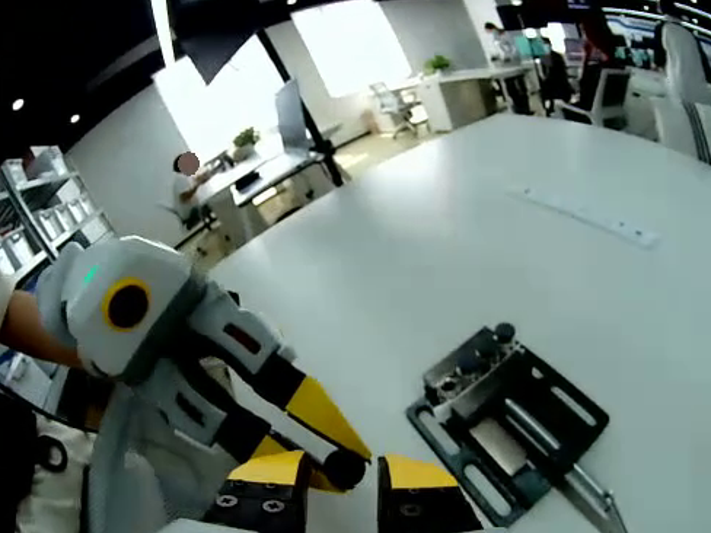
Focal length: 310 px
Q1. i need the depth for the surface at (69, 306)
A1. Approximately 0.098 metres

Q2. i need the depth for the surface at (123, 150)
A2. Approximately 3.002 metres

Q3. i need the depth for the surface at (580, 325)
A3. Approximately 0.274 metres

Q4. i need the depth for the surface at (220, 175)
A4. Approximately 2.949 metres

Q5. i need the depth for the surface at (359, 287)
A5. Approximately 0.465 metres

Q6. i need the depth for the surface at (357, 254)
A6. Approximately 0.545 metres

